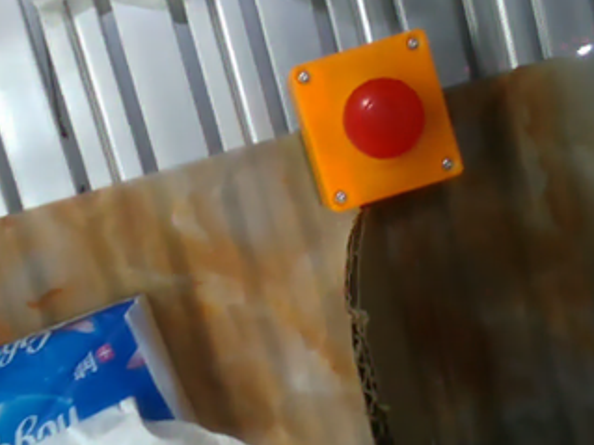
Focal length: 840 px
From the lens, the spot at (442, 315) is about 50.6 centimeters away.
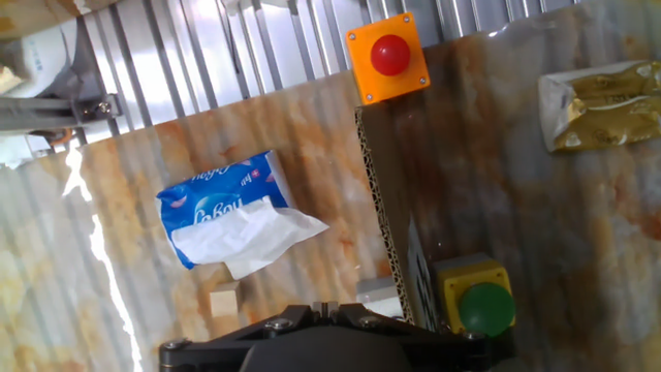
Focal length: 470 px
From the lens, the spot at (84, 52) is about 53.8 centimeters away.
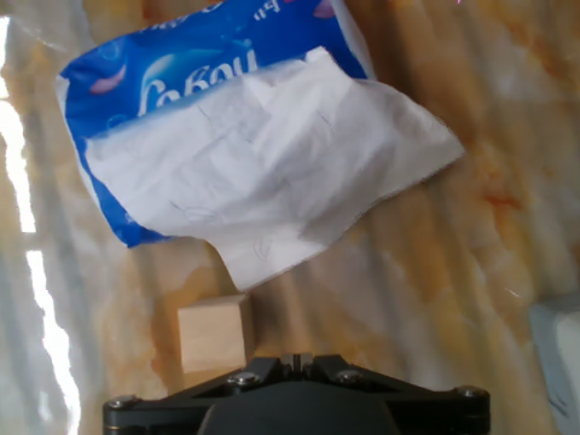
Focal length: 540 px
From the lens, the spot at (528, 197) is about 27.8 centimeters away.
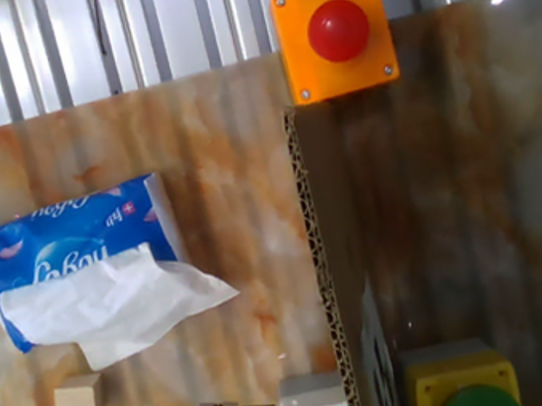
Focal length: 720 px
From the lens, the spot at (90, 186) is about 55.9 centimeters away.
